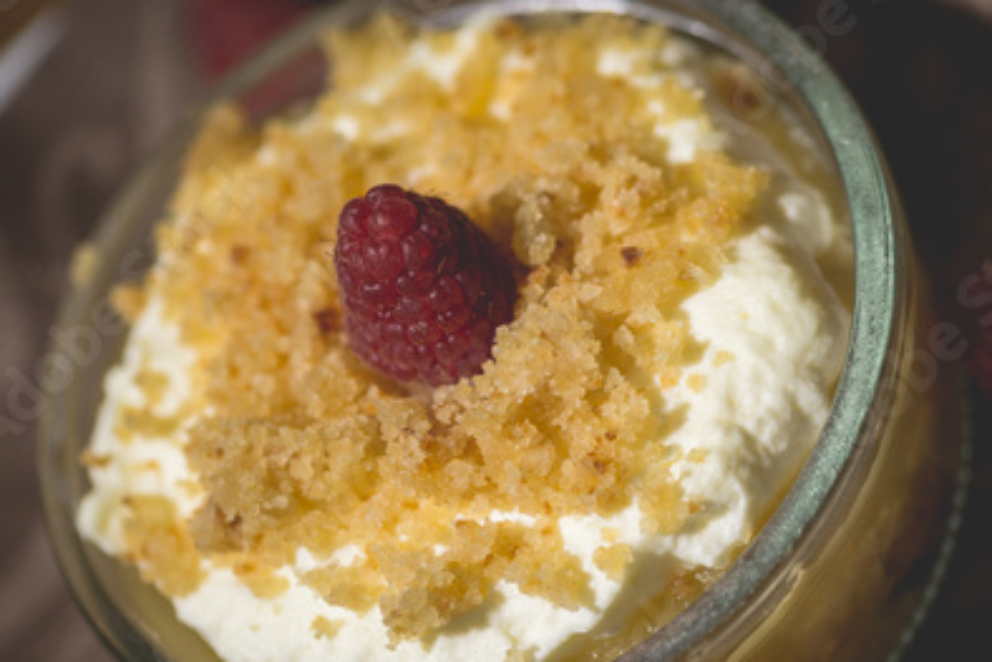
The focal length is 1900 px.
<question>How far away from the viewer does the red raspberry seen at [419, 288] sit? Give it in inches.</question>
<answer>7.2 in</answer>
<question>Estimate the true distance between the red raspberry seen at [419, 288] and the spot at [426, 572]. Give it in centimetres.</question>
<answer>2.7 cm</answer>
